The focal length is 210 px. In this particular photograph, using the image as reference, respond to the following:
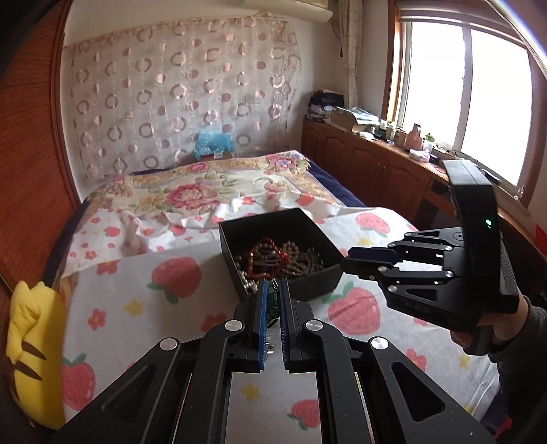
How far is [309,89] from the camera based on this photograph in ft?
6.05

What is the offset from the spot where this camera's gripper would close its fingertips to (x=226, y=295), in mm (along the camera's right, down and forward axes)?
(-59, 45, 124)

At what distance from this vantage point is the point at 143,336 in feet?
0.63

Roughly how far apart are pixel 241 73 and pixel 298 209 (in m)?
1.89

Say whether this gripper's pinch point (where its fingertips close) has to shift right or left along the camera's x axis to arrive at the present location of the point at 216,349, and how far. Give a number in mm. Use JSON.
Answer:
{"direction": "left", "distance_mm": 20}

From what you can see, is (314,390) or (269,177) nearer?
(314,390)

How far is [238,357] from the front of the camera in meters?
0.07

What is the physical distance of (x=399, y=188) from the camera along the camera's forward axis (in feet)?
4.10

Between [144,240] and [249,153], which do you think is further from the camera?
[249,153]

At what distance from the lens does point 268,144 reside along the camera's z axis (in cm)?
204.1

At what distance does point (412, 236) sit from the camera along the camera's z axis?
0.19 meters

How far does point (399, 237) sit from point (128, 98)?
2082 millimetres

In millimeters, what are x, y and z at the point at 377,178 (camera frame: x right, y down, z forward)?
(786, -402, 1406)

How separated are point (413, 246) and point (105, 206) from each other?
1163 millimetres

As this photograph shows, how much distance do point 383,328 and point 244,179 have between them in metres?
1.06

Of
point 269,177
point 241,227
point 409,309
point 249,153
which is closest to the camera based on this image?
point 409,309

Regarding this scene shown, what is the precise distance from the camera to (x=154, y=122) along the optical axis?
1462mm

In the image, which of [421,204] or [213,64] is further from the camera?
[213,64]

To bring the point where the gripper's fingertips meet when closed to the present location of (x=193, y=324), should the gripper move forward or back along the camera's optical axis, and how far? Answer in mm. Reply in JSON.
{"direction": "forward", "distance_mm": 86}

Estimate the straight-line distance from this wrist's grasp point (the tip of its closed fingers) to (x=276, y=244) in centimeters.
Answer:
19.8

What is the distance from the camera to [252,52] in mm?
1402

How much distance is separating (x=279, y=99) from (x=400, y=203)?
147.6 centimetres

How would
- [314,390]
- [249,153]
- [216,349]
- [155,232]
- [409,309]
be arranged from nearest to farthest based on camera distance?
[216,349]
[409,309]
[314,390]
[155,232]
[249,153]

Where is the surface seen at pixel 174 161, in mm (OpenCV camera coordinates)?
(-942, -675, 1776)

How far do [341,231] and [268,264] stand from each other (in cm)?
17.2

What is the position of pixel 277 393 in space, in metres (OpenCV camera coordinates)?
(0.004, 0.159, 0.162)

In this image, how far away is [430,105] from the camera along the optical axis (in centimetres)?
118.6
